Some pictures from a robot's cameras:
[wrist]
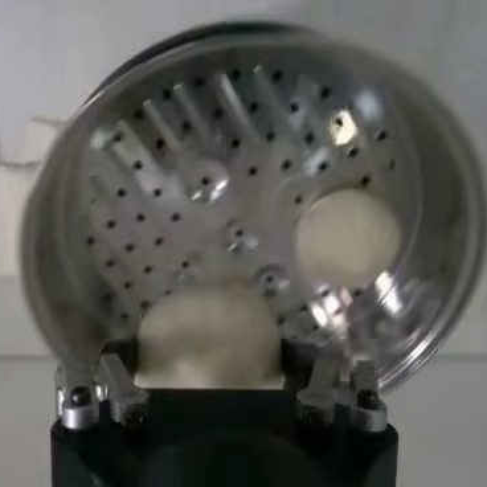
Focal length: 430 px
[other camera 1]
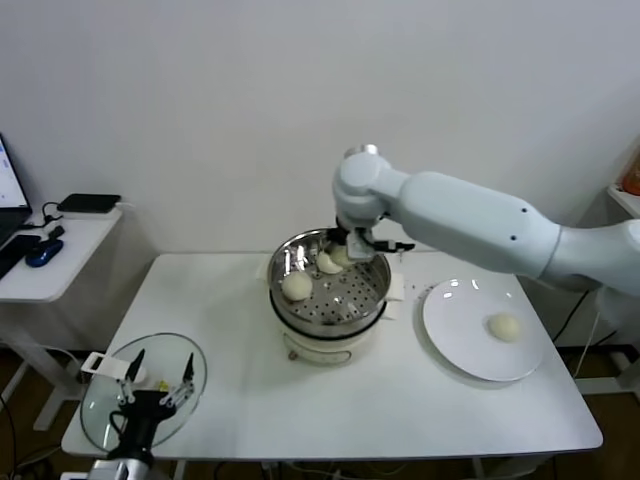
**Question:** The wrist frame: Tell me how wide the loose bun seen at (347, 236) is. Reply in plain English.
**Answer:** To grasp the loose bun seen at (347, 236), the gripper must open about 7.6 cm.

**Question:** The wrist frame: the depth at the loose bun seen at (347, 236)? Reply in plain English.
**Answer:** The picture puts the loose bun seen at (347, 236) at a depth of 31.2 cm.

